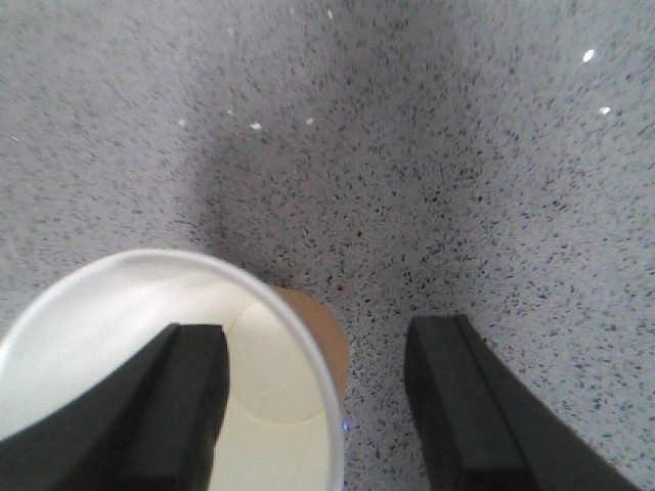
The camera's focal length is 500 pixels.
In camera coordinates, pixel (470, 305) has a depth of 22.9 cm.
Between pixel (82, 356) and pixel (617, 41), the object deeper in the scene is pixel (617, 41).
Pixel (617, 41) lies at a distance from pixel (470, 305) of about 13.8 cm.
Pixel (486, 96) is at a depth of 23.9 cm.
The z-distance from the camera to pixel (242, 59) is 26.5 cm.
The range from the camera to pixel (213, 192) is 25.9 cm.
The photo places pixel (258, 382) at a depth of 24.0 cm.
